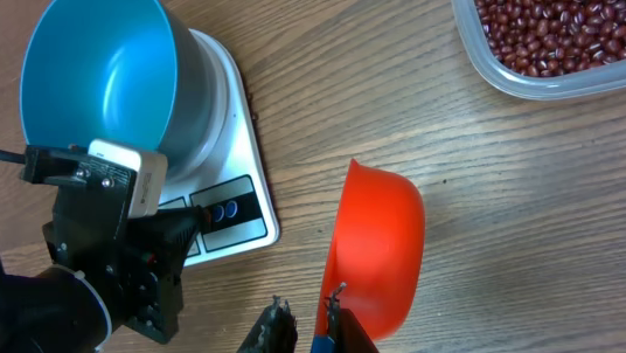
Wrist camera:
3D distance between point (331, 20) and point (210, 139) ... 5.6 in.
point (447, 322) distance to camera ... 10.9 in.
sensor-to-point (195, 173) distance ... 13.4 in.
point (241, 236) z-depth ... 13.0 in.
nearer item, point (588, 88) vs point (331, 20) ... Point (588, 88).
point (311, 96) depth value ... 12.9 in.
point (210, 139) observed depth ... 12.7 in.
